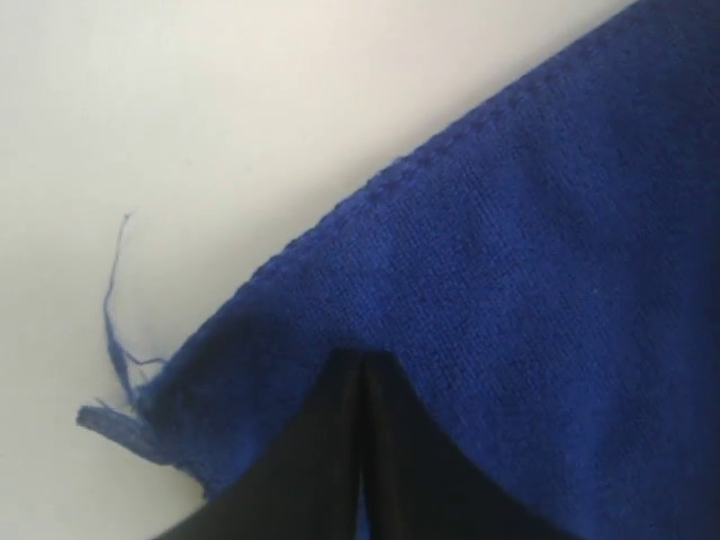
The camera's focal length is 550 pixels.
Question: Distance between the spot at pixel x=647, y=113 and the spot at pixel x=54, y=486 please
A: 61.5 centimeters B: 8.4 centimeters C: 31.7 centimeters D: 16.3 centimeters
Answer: D

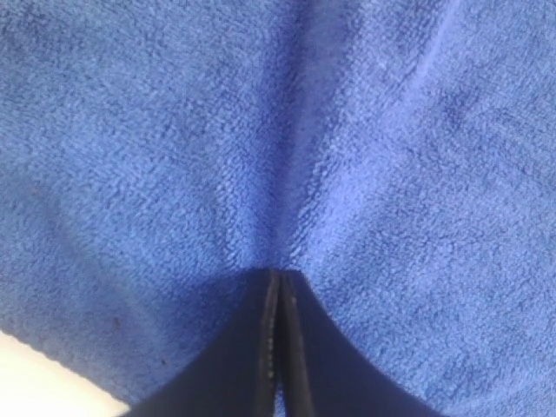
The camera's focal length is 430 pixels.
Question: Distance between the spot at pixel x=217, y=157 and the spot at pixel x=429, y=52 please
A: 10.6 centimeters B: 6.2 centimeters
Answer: B

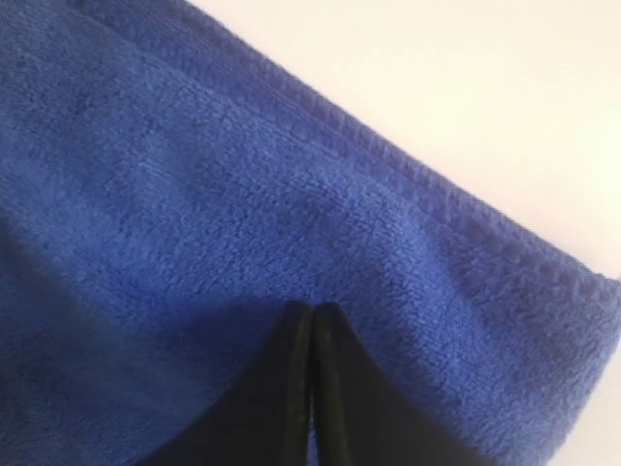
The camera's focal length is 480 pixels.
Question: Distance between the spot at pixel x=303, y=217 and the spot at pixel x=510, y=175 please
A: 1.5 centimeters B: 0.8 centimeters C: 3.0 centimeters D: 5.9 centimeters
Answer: D

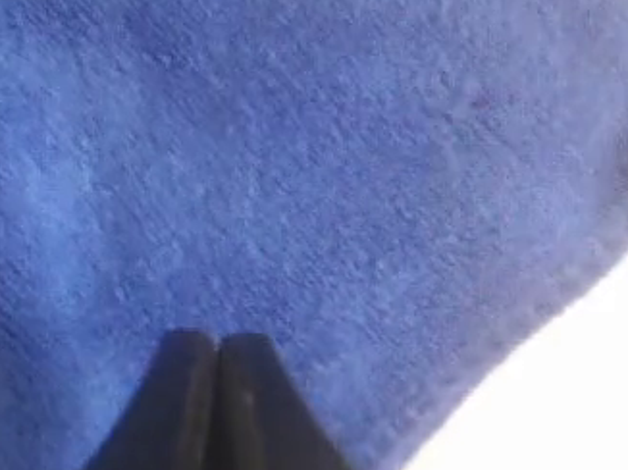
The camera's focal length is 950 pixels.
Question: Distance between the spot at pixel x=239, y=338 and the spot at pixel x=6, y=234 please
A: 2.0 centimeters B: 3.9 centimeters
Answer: B

